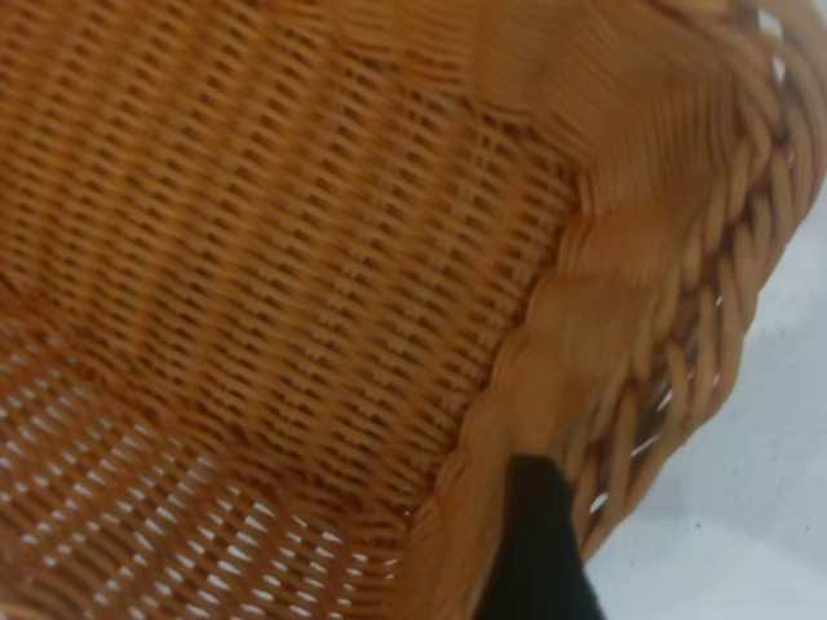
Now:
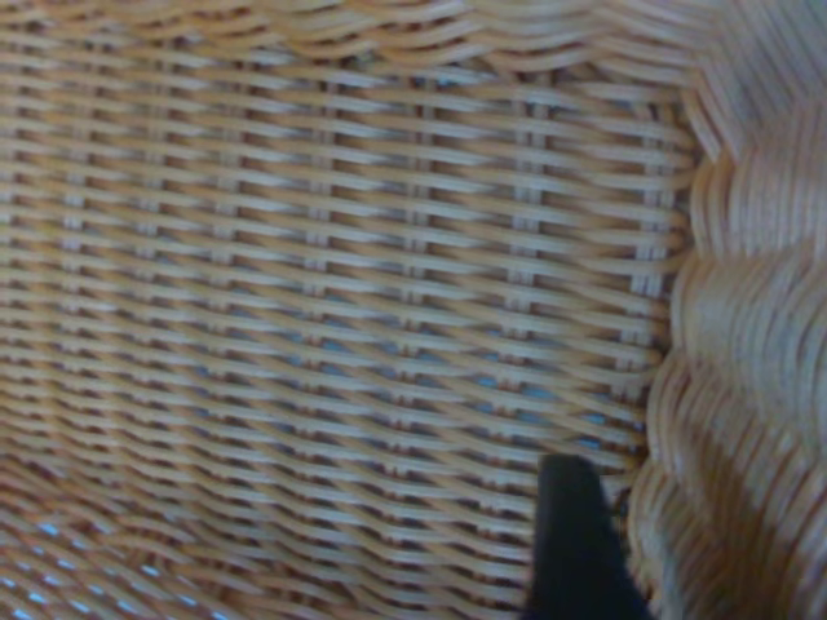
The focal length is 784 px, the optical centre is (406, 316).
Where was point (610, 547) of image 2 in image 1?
on the gripper
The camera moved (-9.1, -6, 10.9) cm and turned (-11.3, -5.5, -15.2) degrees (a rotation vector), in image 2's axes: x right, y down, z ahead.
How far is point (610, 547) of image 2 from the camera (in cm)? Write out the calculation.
Match in image 1: it moves with the camera, so can't triangulate
Depth ≈ 9.6 cm
